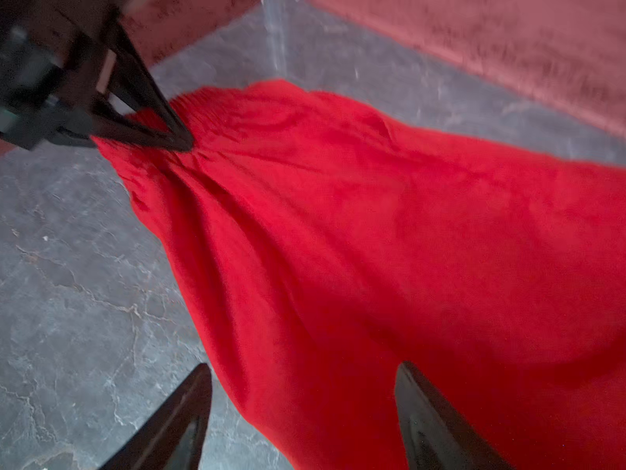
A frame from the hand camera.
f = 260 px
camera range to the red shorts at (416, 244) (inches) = 8.8
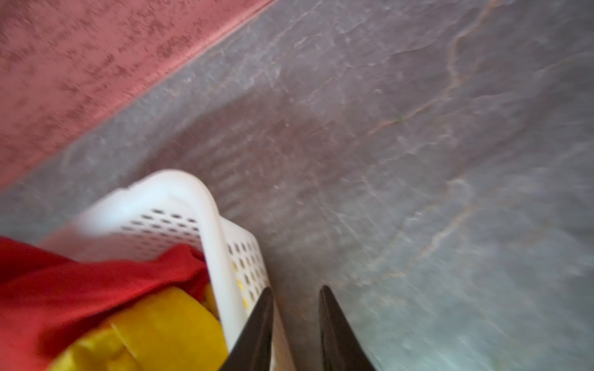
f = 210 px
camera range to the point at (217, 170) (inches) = 9.5
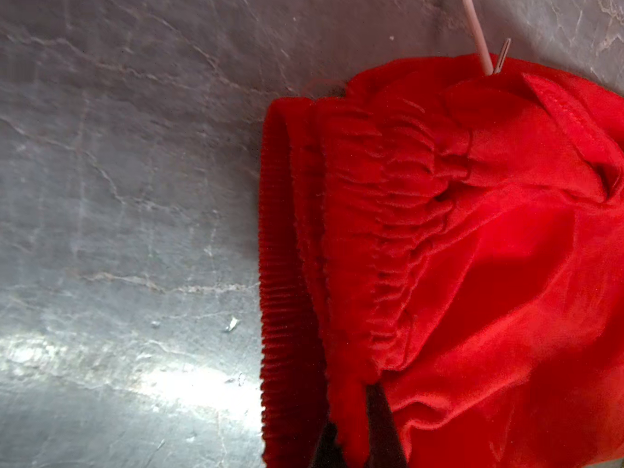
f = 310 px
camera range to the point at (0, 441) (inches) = 5.4
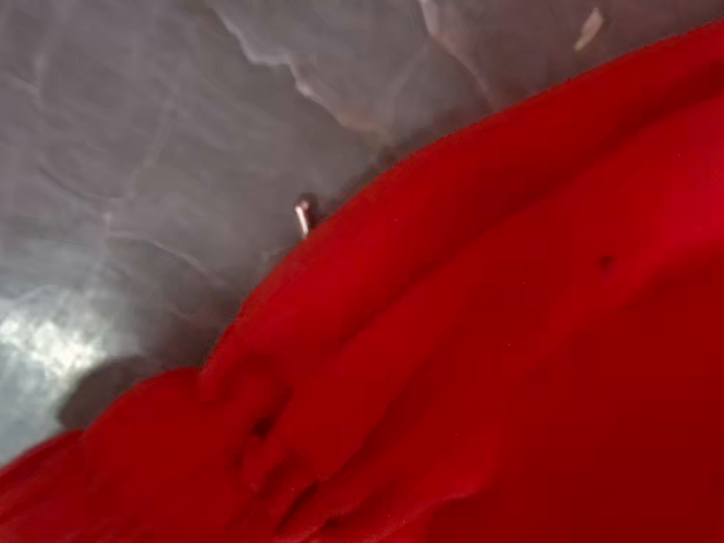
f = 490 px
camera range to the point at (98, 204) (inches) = 3.2
